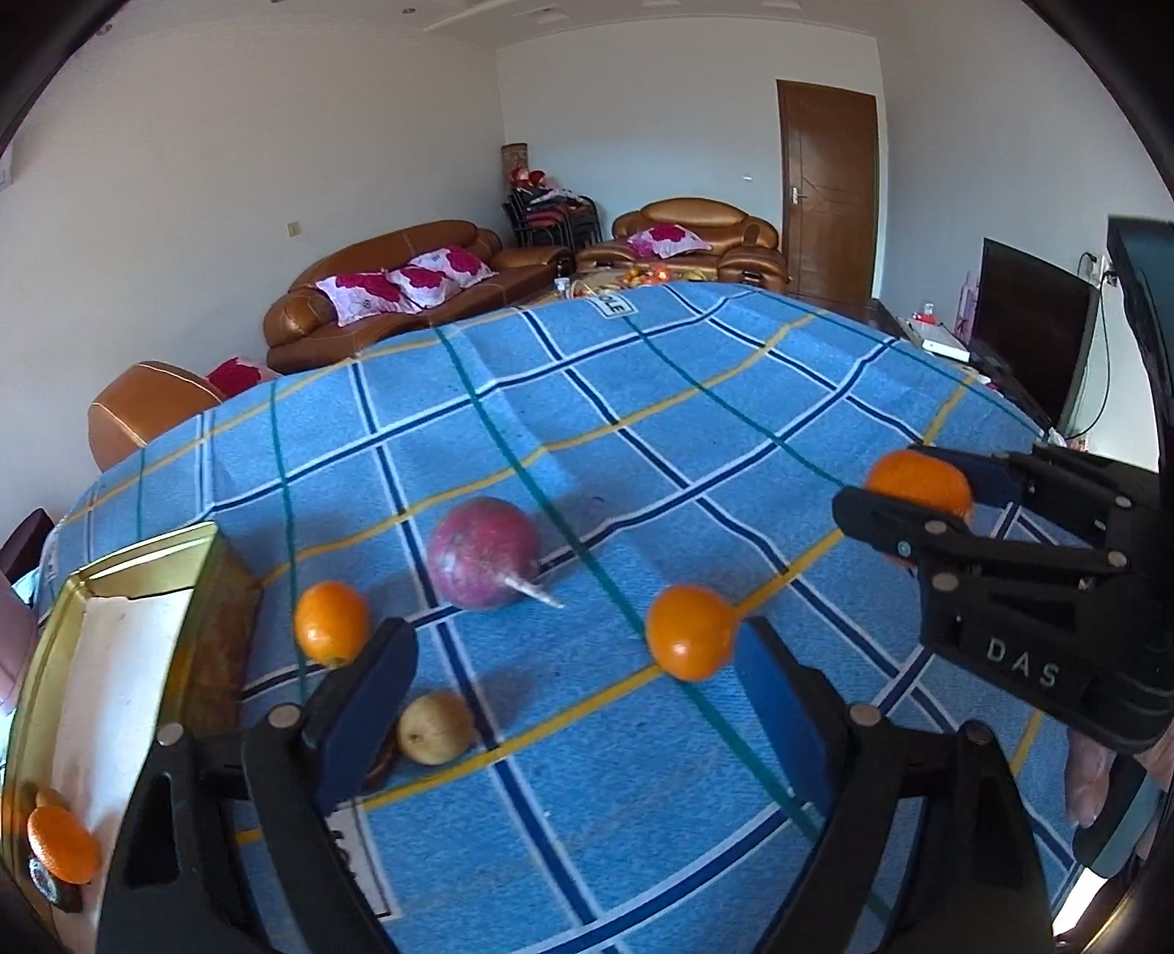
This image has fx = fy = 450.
width across the purple round fruit at (483,551) ... 0.05 m.
the gold tin tray camera distance ... 0.20 m.
distance camera to the purple round fruit at (483,551) ... 0.18 m.
